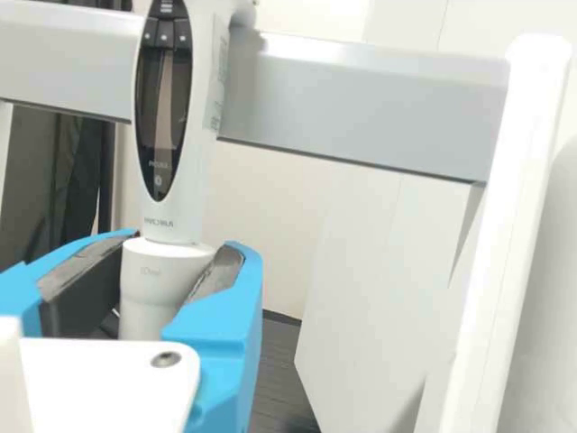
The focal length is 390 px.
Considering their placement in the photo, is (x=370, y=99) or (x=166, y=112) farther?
(x=370, y=99)

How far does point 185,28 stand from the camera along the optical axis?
136 mm

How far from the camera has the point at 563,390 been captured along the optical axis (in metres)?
0.179

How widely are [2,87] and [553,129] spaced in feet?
0.835

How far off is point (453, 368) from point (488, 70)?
0.395 ft

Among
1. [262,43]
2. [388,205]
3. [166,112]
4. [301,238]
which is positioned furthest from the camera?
[301,238]

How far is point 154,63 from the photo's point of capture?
135 millimetres

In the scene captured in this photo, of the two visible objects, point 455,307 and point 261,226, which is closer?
point 455,307

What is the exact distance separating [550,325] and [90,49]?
25.6 cm

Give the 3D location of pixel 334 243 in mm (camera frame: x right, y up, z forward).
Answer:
(46, -29, 426)

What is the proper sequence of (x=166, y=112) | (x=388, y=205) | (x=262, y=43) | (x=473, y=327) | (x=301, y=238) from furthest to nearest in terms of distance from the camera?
(x=301, y=238) > (x=388, y=205) > (x=262, y=43) > (x=473, y=327) > (x=166, y=112)

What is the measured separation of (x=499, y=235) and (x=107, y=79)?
18.7cm

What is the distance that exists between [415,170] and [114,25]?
0.157m

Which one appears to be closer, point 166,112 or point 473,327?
point 166,112

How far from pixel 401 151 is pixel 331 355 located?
0.931 ft

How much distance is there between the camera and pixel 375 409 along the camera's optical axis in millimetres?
301

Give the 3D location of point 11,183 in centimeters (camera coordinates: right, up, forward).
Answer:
(-62.7, 7.3, 88.7)

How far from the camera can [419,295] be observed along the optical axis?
0.267m

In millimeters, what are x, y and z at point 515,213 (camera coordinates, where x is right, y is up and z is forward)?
(86, 1, 152)

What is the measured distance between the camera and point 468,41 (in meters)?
0.261

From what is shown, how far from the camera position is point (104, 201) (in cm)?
104.2

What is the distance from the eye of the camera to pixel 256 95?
177 millimetres

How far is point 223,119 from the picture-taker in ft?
0.595
